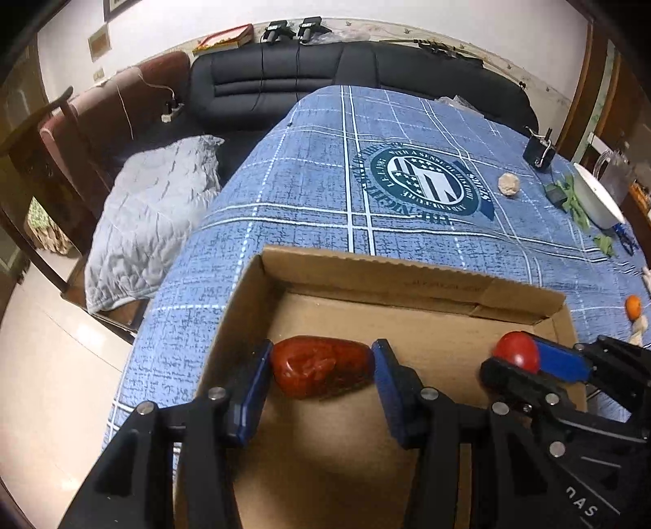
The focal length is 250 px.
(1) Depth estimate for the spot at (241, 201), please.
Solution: around 18.2 centimeters
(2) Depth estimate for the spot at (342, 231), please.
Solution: around 17.3 centimeters
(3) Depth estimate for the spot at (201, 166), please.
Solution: around 54.2 centimeters
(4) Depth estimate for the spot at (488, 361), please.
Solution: around 10.3 centimeters
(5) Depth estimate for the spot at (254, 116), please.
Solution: around 93.9 centimeters
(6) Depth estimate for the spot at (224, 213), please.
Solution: around 17.6 centimeters
